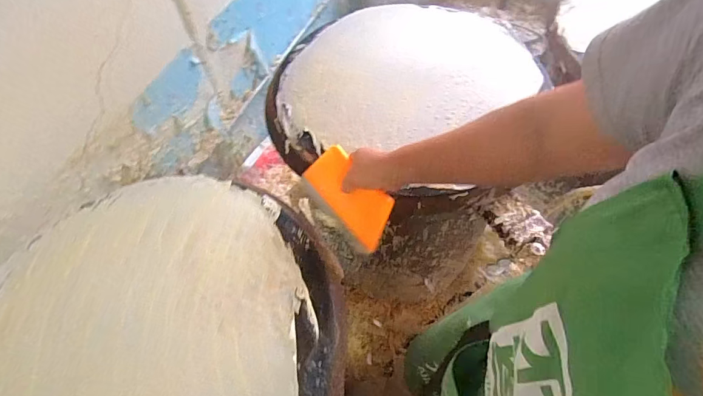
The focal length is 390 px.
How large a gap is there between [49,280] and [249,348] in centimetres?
38.4

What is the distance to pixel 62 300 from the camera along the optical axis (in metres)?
0.642

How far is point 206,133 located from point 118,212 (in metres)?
0.703

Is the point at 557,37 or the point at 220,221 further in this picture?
the point at 557,37

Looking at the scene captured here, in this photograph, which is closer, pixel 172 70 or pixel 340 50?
pixel 340 50

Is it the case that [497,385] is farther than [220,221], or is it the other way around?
[220,221]

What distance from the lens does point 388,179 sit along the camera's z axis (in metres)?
0.554

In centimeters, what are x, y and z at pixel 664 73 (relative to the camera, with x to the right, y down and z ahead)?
(18.7, -7.4, 23.3)

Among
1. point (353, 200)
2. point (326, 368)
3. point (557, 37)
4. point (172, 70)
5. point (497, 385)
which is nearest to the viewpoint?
point (497, 385)

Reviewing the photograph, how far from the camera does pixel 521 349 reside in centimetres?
28.3

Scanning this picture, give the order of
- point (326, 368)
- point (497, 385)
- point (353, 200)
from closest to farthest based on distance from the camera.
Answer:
point (497, 385)
point (326, 368)
point (353, 200)

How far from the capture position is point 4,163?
0.830 metres

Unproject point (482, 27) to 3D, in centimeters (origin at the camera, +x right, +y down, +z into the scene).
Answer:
(34.0, -44.1, 101.1)

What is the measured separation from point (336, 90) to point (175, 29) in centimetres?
56.2

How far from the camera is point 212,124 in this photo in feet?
4.602

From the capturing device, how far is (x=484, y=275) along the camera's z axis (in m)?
1.416

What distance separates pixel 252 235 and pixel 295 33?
1277 millimetres

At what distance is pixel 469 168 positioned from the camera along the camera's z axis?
48.2 centimetres

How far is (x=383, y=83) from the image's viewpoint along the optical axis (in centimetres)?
87.9

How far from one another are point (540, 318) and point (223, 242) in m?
0.555

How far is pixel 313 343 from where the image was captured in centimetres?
59.9

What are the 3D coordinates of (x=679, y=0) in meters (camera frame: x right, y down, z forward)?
(0.193, -0.116, 0.230)

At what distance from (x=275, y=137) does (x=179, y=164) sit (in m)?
0.593
